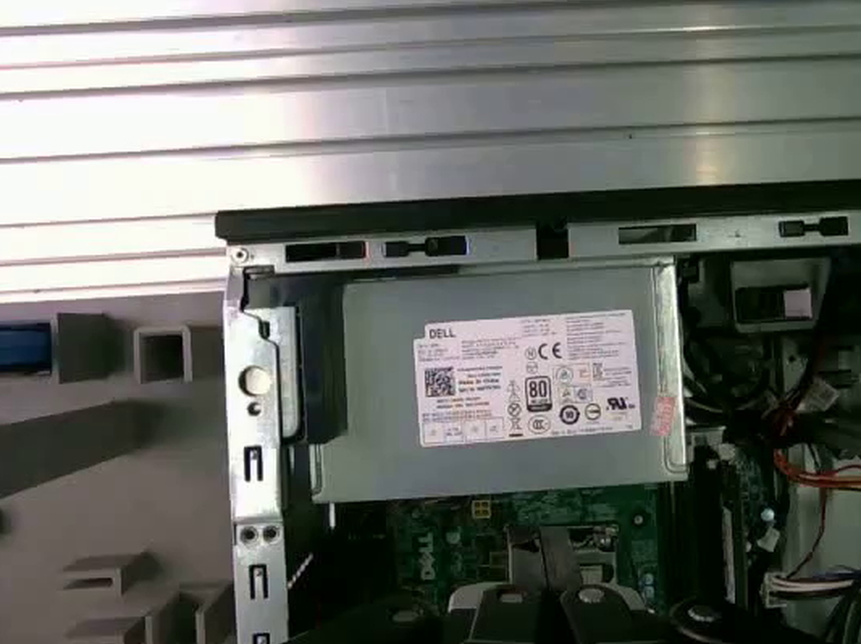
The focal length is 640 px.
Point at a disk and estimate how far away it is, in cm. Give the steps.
Pixel: (20, 344)
Opposite edges: (19, 323), (19, 373)
Apparent size = 373 - 323 = 50 px
True size ≈ 2.5 cm
Depth = focal length × true size / apparent size = 640 × 2.5 / 50 = 32.0 cm
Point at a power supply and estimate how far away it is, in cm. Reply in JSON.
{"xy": [503, 383], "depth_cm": 22.2}
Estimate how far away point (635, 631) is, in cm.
9.7
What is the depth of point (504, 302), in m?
0.223
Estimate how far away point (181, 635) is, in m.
0.343
